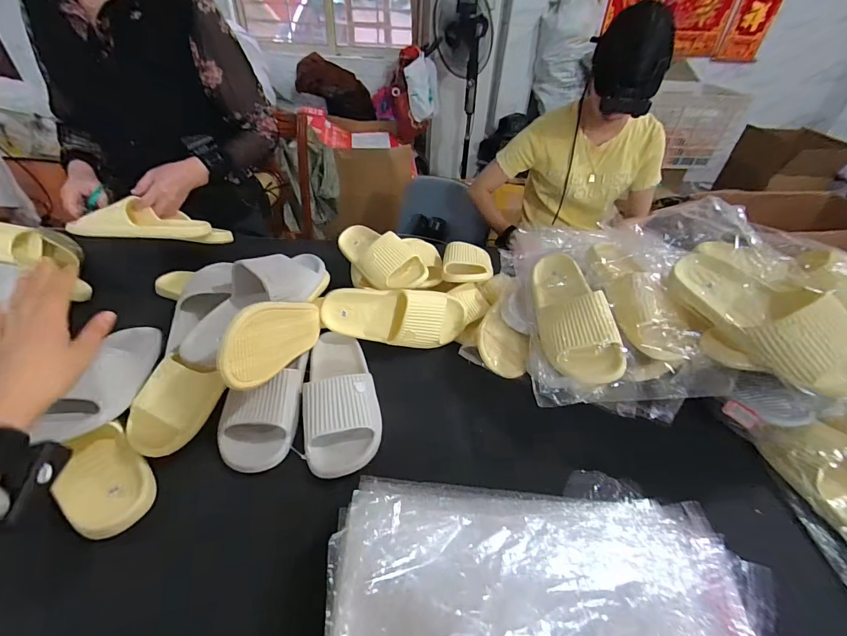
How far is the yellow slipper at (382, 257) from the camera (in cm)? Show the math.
Edge pixels: (348, 227), (412, 287)
True span across the view ≈ 18.7 cm
Span in the image = √((412 − 348)² + (287 − 227)²) = 88 px
Focal length ≈ 370 px
Depth = focal length × true span ÷ span in the image = 370 × 18.7 ÷ 88 = 78.6 cm
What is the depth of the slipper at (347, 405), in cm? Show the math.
Edge pixels: (334, 332), (341, 477)
True span across the view ≈ 22.8 cm
Span in the image = √((341 − 334)² + (477 − 332)²) = 145 px
Depth = focal length × true span ÷ span in the image = 370 × 22.8 ÷ 145 = 58.2 cm
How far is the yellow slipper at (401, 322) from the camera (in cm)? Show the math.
Edge pixels: (320, 314), (465, 323)
True span across the view ≈ 26.4 cm
Span in the image = √((465 − 320)² + (323 − 314)²) = 145 px
Depth = focal length × true span ÷ span in the image = 370 × 26.4 ÷ 145 = 67.4 cm
